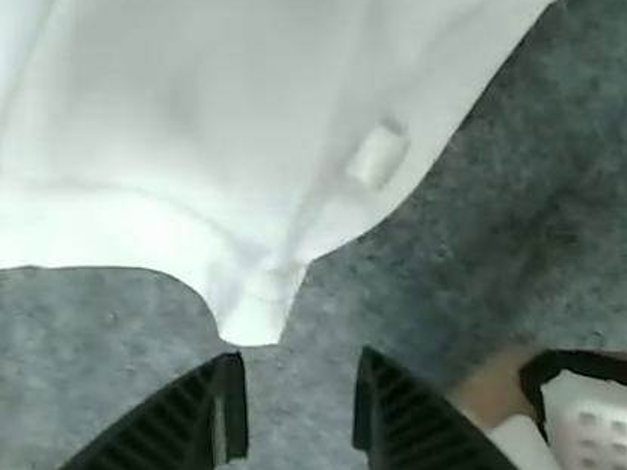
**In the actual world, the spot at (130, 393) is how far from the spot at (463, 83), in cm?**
13.1 cm

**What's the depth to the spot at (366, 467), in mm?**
219 mm

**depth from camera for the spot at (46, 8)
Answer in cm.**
15.6 cm

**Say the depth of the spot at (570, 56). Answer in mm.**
177 mm

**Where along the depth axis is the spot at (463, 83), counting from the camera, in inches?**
6.9 in

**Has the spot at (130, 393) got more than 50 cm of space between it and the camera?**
no

